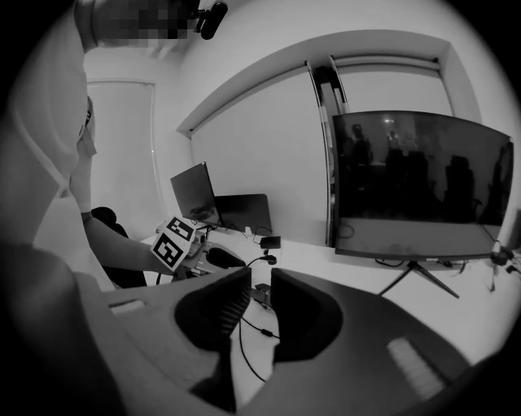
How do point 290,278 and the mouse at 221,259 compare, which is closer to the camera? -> Point 290,278
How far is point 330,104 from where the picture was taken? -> Approximately 527 mm
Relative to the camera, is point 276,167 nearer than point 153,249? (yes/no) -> No
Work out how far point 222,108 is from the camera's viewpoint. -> Approximately 839 mm
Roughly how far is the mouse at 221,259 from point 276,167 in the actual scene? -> Approximately 626 mm
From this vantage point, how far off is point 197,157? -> Approximately 1169 mm
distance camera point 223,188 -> Approximately 1061 mm
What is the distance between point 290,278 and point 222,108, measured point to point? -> Approximately 1206 mm
